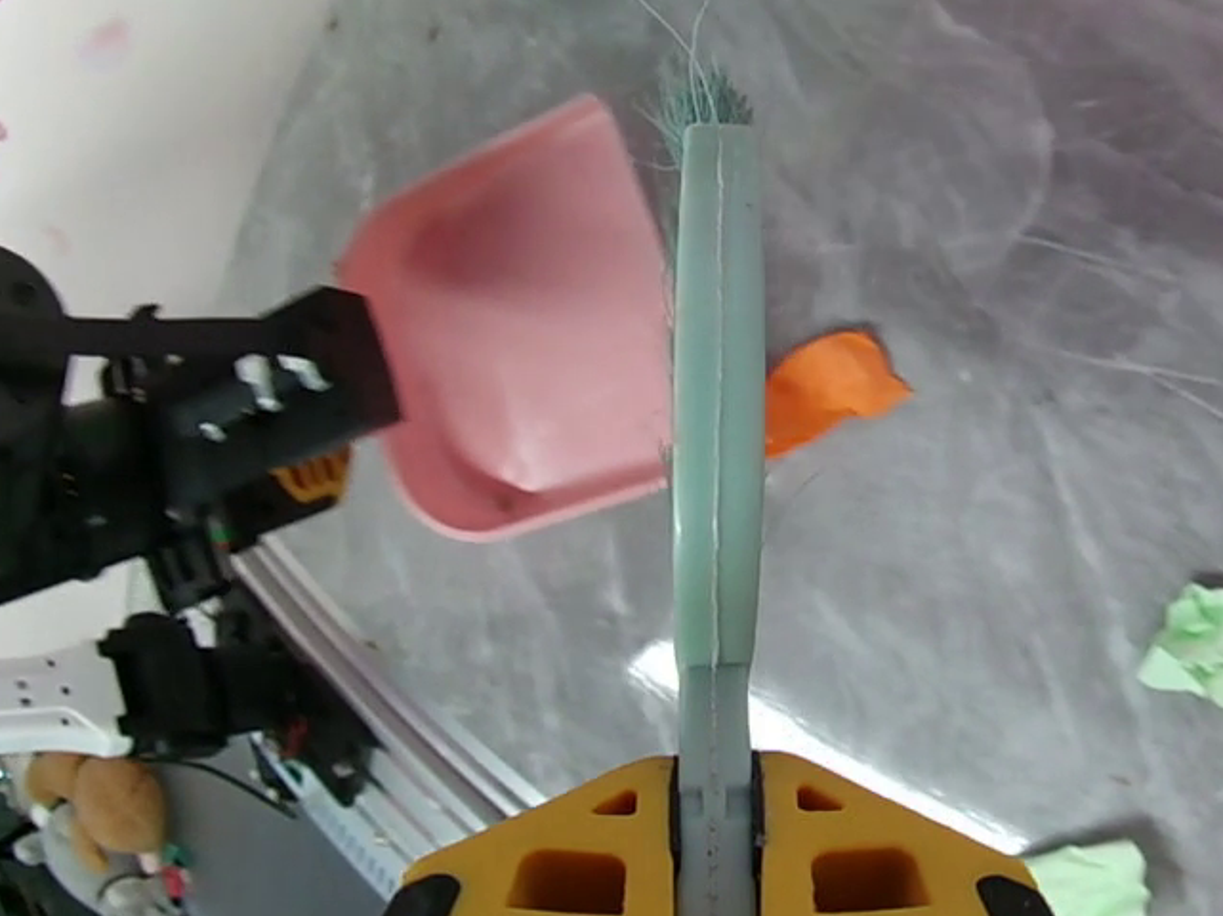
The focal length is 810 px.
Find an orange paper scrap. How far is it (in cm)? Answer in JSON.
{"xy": [832, 384], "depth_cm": 31.5}
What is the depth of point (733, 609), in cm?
8.2
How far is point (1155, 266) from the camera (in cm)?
26.5
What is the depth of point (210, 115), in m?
0.563
